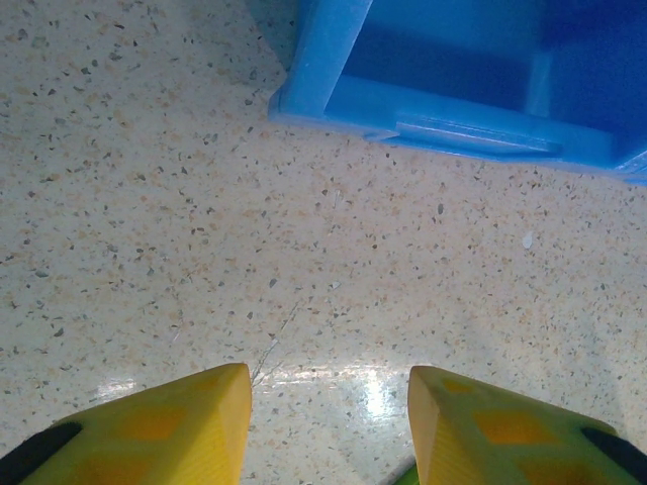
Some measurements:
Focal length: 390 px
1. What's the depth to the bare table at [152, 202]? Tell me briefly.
Around 16.5 centimetres.
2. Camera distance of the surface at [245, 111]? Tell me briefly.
Estimated at 17.0 centimetres.
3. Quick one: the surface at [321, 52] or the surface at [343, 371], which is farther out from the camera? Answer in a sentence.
The surface at [343, 371] is more distant.
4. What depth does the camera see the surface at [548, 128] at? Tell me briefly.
About 15.1 centimetres.
